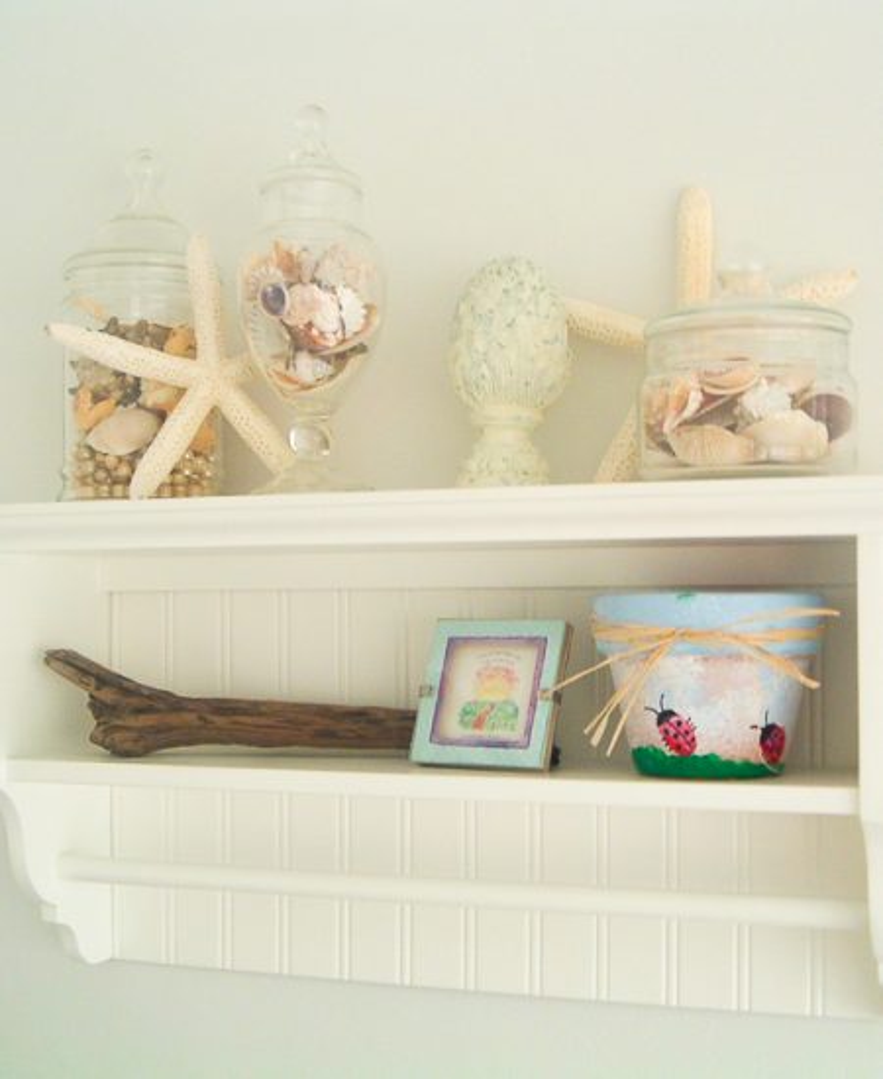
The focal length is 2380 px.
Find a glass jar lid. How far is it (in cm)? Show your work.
Location: (750, 316)
Opposite edges: (648, 324), (844, 314)
Apparent span = sqrt((844 - 648)**2 + (324 - 314)**2) = 196 px
Real span ~ 12.7 cm
Depth = focal length * real span / apparent span = 2380 * 12.7 / 196 = 154.2 cm
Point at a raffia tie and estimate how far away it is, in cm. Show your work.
Location: (705, 638)
Opposite edges: (554, 689), (838, 616)
Apparent span = sqrt((838 - 554)**2 + (689 - 616)**2) = 293 px
Real span ~ 18.9 cm
Depth = focal length * real span / apparent span = 2380 * 18.9 / 293 = 153.5 cm
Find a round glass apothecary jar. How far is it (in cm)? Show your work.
Location: (311, 295)
Opposite edges: (311, 106), (311, 487)
Apparent span = 487 - 106 = 381 px
Real span ~ 26.0 cm
Depth = focal length * real span / apparent span = 2380 * 26.0 / 381 = 162.4 cm
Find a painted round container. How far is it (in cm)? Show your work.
Location: (713, 683)
Opposite edges: (695, 593), (730, 777)
Apparent span = sqrt((730 - 695)**2 + (777 - 593)**2) = 187 px
Real span ~ 12.0 cm
Depth = focal length * real span / apparent span = 2380 * 12.0 / 187 = 152.7 cm
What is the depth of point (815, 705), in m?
1.618
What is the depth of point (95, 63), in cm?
183.6
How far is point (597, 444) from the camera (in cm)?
168.6
